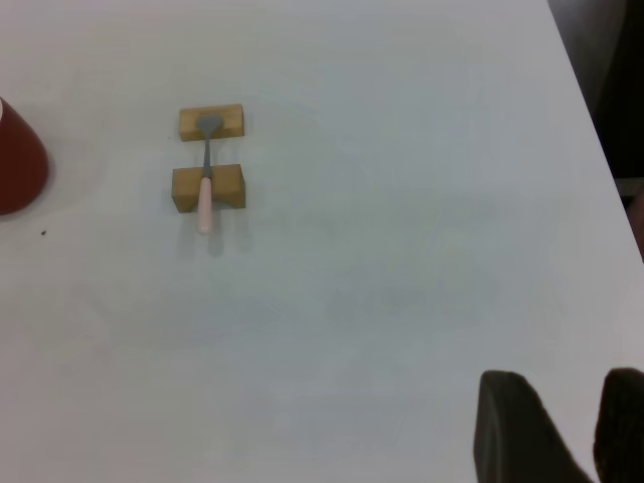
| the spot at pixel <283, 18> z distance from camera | 704 mm. |
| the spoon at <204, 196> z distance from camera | 525 mm. |
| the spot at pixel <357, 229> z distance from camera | 555 mm. |
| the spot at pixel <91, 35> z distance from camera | 695 mm. |
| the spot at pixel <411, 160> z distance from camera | 594 mm. |
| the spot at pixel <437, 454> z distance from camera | 453 mm. |
